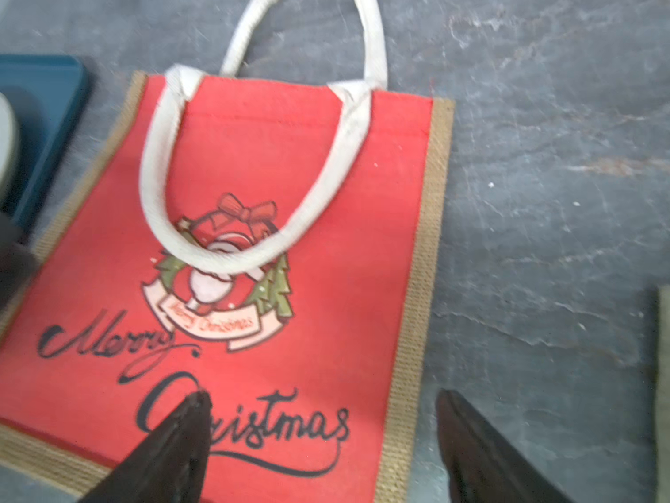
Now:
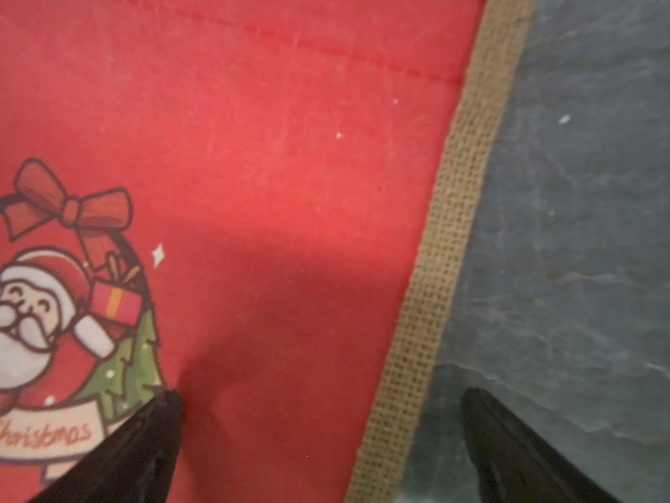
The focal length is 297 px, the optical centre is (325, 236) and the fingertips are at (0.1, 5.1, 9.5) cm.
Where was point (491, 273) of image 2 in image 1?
[465, 262]
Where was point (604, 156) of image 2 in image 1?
[514, 200]
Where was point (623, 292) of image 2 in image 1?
[536, 266]
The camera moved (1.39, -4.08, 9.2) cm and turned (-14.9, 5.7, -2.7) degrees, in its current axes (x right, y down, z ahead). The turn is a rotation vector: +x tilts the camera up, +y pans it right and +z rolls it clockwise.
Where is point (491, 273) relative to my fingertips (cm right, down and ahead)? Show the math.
In image 1: (465, 262)
Lens distortion: small
Corrected for the turn = (465, 262) rotated by (14.9, -5.7, 2.7) degrees = (432, 190)
Parallax in y = 190 − 273 = -83 px
Pixels from centre = 190 − 236 = -46 px
Depth = (focal length × move down − pixels from centre × move ahead) / parallax = (297 × (-4.08) − (-46) × 9.2) / (-83) = (-1211.76 − (-423.2)) / (-83) = -788.56 / (-83) = 9.5 cm
Right of the camera = (x − centre x) × depth / focal length = (491 − 325) × 9.5 / 297 = 5.3 cm
Down from the camera = (y − centre y) × depth / focal length = (273 − 236) × 9.5 / 297 = 1.2 cm
Offset = (right, down, depth) − fingertips = (5.3, 1.2, 9.5) − (0.1, 5.1, 9.5) = (5.2, -3.9, 0.0) cm
Between the fingers? no
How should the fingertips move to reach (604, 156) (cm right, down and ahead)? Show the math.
In image 1: (514, 200)
Lens distortion: small
Corrected for the turn = (514, 200) rotated by (14.9, -5.7, 2.7) degrees = (488, 130)
Parallax in x = 488 − 604 = -116 px
Pixels from centre = 488 − 325 = 163 px
Depth = (focal length × move right − pixels from centre × move ahead) / parallax = (297 × 1.39 − 163 × 9.2) / (-116) = (412.83 − 1499.6) / (-116) = -1086.77 / (-116) = 9.4 cm
Right of the camera ≈ 8.9 cm
Down from the camera ≈ -2.3 cm
Offset = (right, down, depth) − fingertips = (8.9, -2.3, 9.4) − (0.1, 5.1, 9.5) = (8.8, -7.4, -0.1) cm
Between the fingers? no
